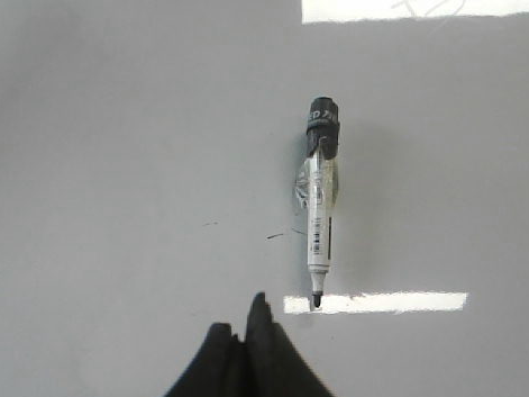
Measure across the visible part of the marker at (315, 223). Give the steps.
Physical size ≈ 13.4 cm
Endpoints: (314, 303), (318, 98)
Size in the image = √((318 - 314)² + (303 - 98)²) = 205 px
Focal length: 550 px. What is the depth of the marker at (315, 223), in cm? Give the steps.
Distance = focal length · physical size / size in the image = 550 · 13.4 / 205 = 36.0 cm
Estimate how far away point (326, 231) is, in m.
0.35
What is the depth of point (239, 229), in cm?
37.8
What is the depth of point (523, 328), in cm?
36.4
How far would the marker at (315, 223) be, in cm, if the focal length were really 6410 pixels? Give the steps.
Distance = focal length · physical size / size in the image = 6410 · 13.4 / 205 = 419.0 cm
